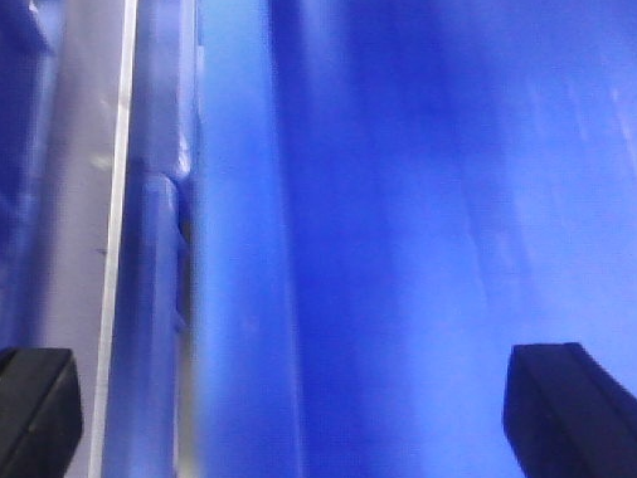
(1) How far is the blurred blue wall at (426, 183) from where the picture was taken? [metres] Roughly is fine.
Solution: 0.29 m.
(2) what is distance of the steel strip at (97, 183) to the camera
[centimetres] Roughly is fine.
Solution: 28 cm.
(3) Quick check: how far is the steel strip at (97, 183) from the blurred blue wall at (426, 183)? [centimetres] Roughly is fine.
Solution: 15 cm.
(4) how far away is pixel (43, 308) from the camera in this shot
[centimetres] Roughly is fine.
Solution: 25 cm.
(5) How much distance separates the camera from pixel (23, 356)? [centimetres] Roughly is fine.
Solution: 10 cm.
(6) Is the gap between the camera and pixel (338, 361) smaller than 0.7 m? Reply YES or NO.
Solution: YES.
